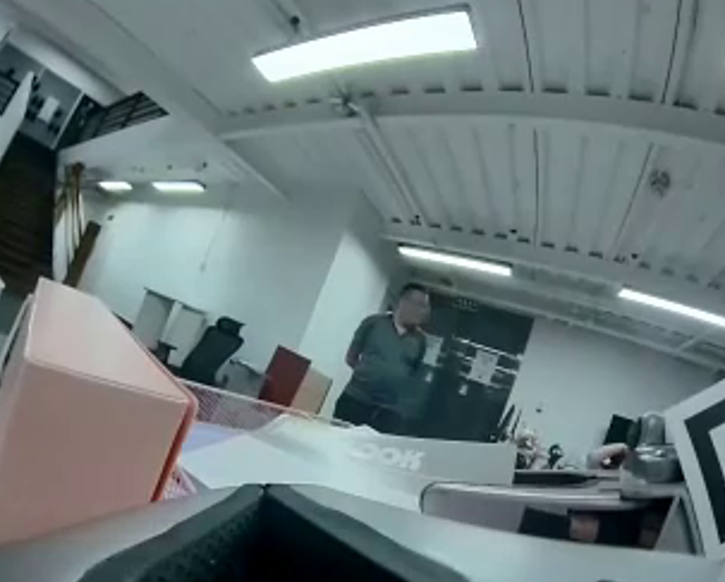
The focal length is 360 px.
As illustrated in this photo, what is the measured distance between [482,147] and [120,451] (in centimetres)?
291.1

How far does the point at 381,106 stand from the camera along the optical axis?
2.376 meters

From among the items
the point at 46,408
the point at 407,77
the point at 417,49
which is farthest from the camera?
the point at 407,77

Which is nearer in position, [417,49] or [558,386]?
[417,49]

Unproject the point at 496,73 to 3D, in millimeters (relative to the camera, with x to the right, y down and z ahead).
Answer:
(811, -1222, 1943)

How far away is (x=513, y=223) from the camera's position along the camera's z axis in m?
3.515

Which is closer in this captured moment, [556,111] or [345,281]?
[556,111]

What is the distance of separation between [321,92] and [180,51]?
117.1cm

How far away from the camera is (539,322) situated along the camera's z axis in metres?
4.824

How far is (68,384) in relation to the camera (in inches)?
3.30

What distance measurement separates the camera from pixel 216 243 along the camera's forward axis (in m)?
4.238

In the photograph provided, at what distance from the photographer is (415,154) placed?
2972 millimetres

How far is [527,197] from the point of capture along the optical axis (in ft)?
9.946

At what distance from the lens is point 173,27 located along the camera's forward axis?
204.3cm

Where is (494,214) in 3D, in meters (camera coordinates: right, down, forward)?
(1.257, -0.718, 3.476)

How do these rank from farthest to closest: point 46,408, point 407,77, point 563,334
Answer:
point 563,334 → point 407,77 → point 46,408

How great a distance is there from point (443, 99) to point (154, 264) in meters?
4.178

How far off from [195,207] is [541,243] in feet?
13.865

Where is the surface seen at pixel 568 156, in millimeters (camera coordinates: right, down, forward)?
(1439, -903, 2400)

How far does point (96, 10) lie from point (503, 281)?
4993mm

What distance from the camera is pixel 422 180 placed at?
3.341 metres

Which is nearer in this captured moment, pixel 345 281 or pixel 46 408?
pixel 46 408

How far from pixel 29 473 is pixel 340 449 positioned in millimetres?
302
